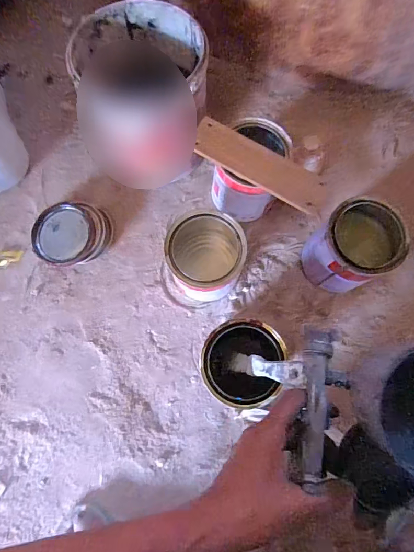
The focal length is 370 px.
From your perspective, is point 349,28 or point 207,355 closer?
point 207,355

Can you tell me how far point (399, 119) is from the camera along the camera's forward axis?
0.64 meters

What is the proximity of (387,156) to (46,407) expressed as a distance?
0.70 metres

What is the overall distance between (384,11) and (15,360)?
737 mm

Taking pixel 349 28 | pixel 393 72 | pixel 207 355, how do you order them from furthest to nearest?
1. pixel 393 72
2. pixel 349 28
3. pixel 207 355

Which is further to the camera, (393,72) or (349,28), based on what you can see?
(393,72)

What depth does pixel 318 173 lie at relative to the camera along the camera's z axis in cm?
61.5

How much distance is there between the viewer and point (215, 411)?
22.19 inches

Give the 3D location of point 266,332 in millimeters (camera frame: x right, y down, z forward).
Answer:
(77, 72, 469)

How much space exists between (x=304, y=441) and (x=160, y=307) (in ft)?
1.15

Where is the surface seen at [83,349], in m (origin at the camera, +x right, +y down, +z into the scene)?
(-0.200, 0.120, 0.591)

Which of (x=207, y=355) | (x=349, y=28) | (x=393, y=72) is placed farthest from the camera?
(x=393, y=72)

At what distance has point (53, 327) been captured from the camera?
0.60 metres

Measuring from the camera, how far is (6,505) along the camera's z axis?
21.15 inches

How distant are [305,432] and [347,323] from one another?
0.32 m

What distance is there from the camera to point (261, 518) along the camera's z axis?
0.29m

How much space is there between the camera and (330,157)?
63.0 centimetres

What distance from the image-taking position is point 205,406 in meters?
0.57

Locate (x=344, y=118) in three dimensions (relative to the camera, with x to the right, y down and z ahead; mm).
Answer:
(235, -269, 625)

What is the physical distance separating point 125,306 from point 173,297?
0.264 feet

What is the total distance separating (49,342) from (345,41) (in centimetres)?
65.2

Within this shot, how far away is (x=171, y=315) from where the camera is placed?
1.972 feet
